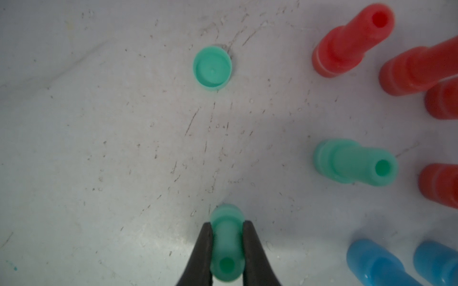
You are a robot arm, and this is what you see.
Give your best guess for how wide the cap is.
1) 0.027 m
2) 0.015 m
1
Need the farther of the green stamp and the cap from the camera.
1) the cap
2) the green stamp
1
